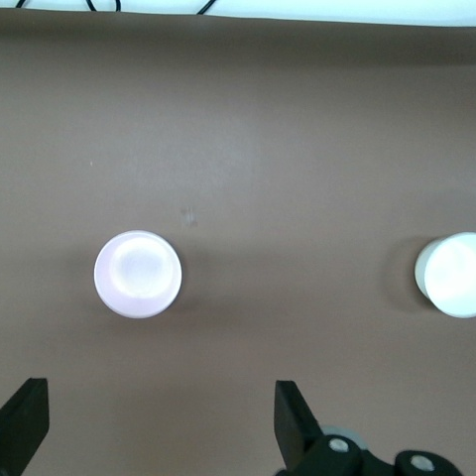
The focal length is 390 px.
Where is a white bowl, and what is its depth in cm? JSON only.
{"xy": [137, 268], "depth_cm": 56.4}
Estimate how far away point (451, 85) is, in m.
0.546
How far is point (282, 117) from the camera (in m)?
0.548
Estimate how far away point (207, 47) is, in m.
0.537
